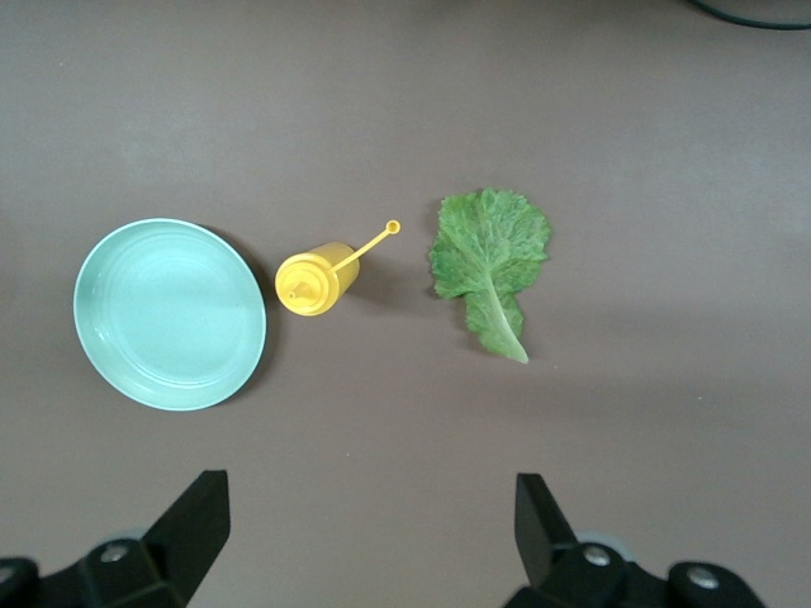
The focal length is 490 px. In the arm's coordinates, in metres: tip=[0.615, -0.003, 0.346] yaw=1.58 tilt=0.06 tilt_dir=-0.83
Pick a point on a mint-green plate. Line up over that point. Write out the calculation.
Mint-green plate: at (169, 313)
Spot straight below the gripper: (410, 311)
Offset right in the picture ≈ -0.251 m
Offset up in the picture ≈ 0.001 m
Picture right, in the arm's axes = (cos(yaw), sin(yaw)) = (cos(1.58), sin(1.58)) = (-0.009, 1.000)
Picture up, in the arm's axes = (-sin(yaw), cos(yaw)) = (-1.000, -0.009)
Move = offset right · picture right + offset up · picture up = -0.251 · (-0.009, 1.000) + 0.001 · (-1.000, -0.009) = (0.001, -0.251) m
Target = tip + move = (0.615, -0.003) + (0.001, -0.251) = (0.616, -0.254) m
Length of the move = √(0.001² + (-0.251)²) = 0.251 m
Lined up before moving (within 0.02 m)? 0.251 ≥ 0.02, so no
